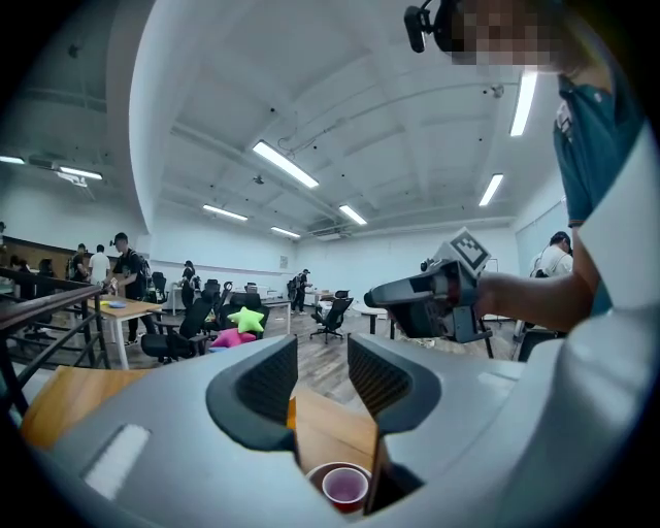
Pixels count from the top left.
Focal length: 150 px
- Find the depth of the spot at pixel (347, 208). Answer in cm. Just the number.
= 359
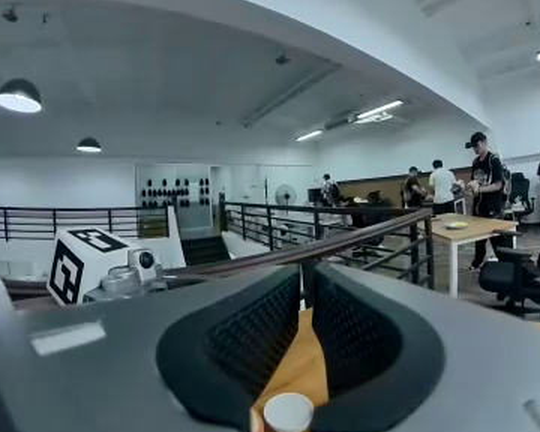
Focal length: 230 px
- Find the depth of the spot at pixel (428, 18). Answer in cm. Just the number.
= 179
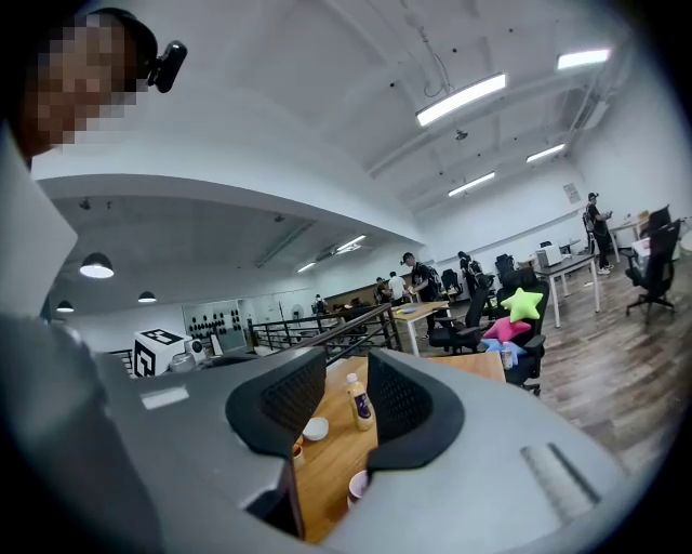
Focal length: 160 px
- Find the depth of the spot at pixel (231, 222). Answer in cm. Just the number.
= 353
